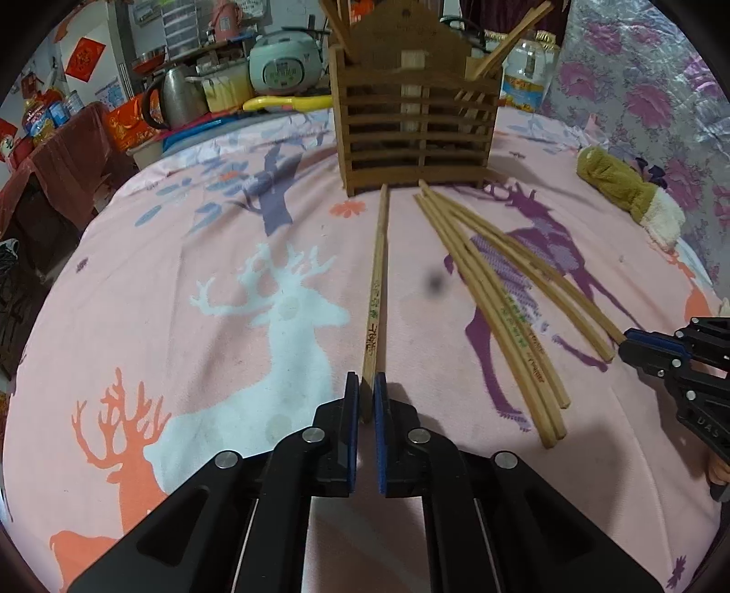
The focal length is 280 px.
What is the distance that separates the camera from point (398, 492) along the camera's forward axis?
67mm

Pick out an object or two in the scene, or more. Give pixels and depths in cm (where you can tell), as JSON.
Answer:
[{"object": "single chopstick", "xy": [377, 283], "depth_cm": 16.8}, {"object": "kettle", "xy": [171, 98]}, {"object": "slatted wooden utensil holder", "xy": [413, 132], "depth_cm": 20.1}, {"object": "rice cooker", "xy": [283, 69]}, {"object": "pink deer-print cloth", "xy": [183, 283], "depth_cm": 17.3}]

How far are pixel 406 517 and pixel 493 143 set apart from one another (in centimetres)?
44.7

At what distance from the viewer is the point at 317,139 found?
33.0 centimetres

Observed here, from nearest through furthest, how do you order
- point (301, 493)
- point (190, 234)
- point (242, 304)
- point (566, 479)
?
1. point (301, 493)
2. point (566, 479)
3. point (242, 304)
4. point (190, 234)

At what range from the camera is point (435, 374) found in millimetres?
135

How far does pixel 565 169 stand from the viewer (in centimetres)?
30.8

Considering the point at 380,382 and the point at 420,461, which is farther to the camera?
the point at 380,382

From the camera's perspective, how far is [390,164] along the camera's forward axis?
0.226 m

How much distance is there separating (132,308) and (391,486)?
215 millimetres

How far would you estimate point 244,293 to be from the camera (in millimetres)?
166

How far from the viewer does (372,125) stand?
0.195m

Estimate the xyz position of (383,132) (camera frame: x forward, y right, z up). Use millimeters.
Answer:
(198, 14, 147)

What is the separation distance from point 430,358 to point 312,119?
44.4 cm

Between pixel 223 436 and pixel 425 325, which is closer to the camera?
pixel 223 436

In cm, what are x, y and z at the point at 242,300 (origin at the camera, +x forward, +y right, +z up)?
(16.3, -7.7, 0.6)

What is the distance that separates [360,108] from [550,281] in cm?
19.6

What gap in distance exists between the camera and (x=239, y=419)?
4.69 inches
